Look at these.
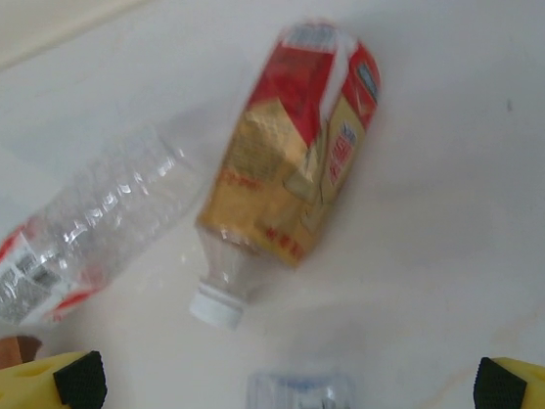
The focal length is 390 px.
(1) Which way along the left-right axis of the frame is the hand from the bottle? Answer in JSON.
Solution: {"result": "right"}
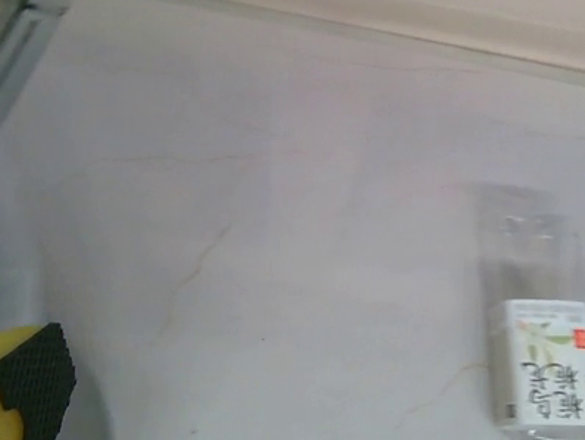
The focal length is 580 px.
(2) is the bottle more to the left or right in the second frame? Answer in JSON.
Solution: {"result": "right"}
